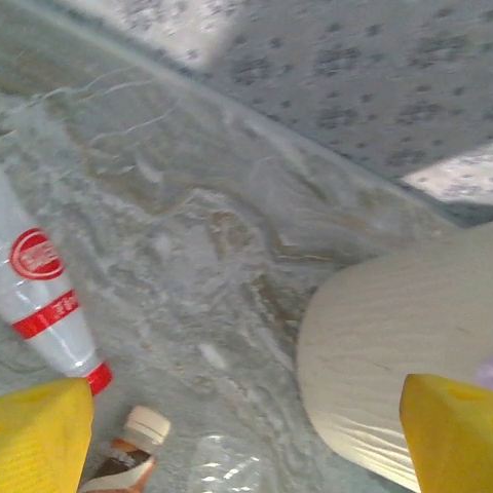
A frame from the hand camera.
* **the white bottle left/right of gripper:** left
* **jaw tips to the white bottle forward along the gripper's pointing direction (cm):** 16
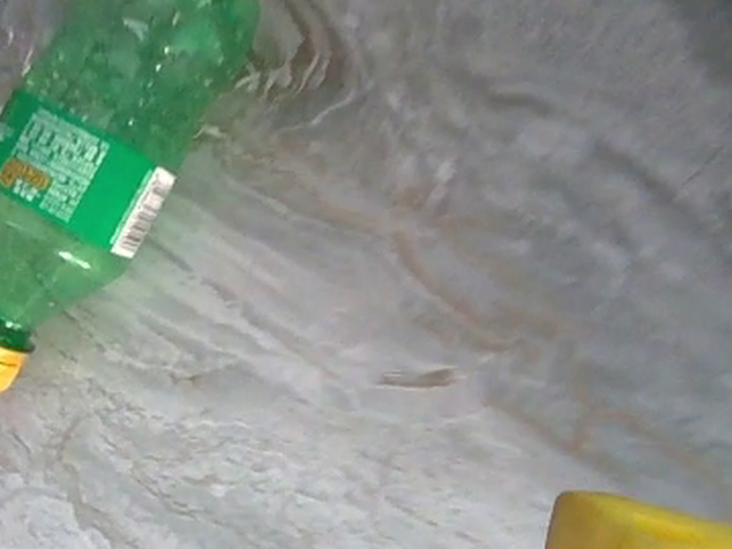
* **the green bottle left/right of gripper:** left
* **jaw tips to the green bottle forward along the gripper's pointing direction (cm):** 16
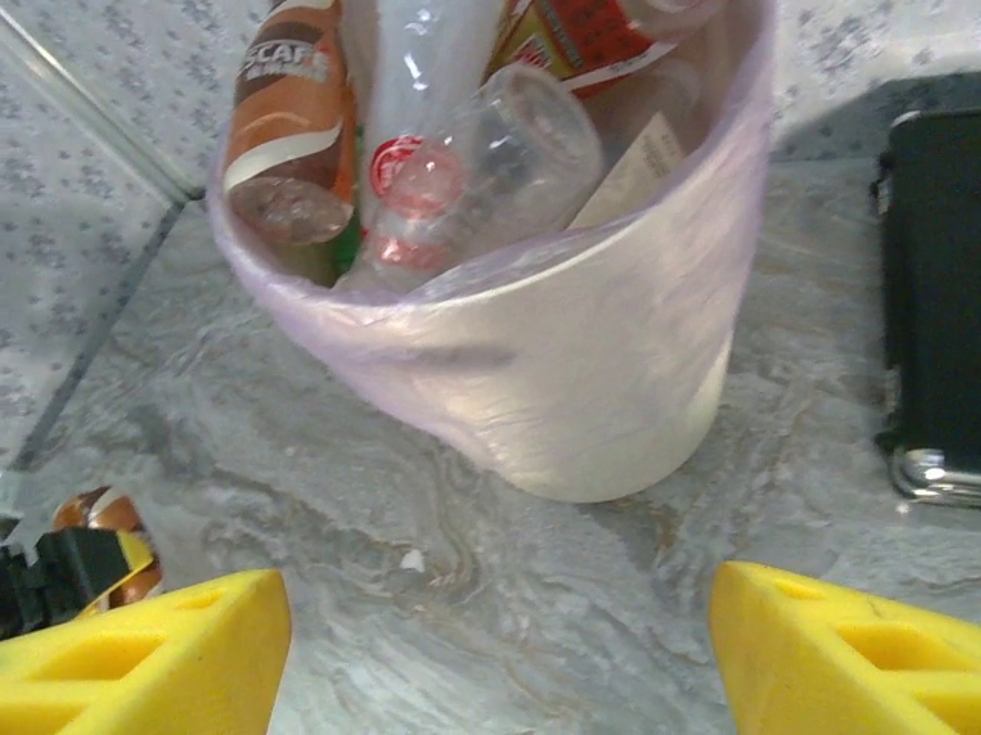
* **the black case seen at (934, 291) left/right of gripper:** right
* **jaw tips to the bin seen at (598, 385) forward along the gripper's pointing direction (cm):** 16
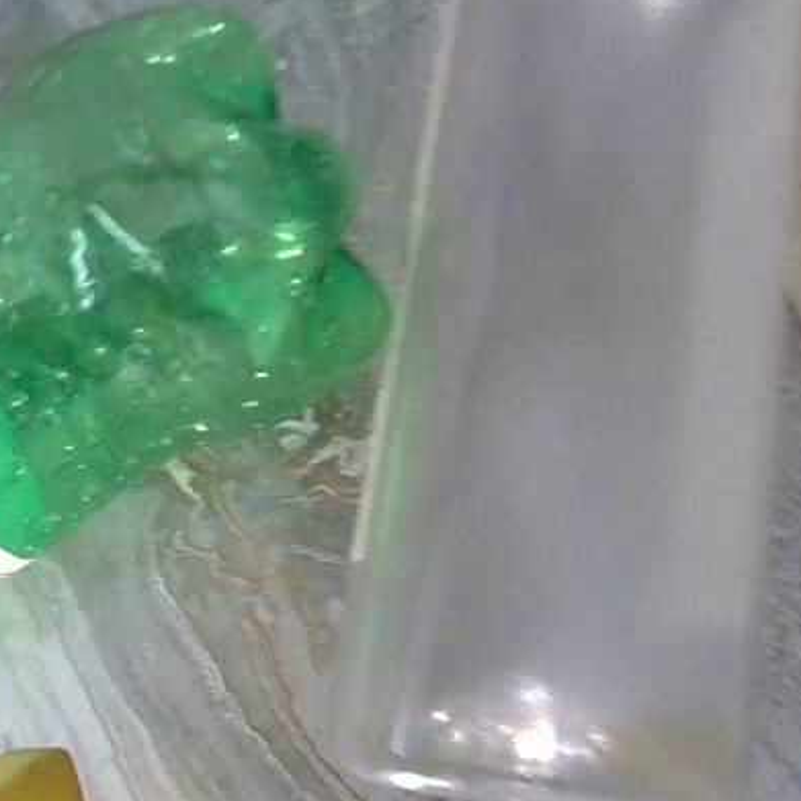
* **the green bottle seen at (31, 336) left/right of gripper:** left
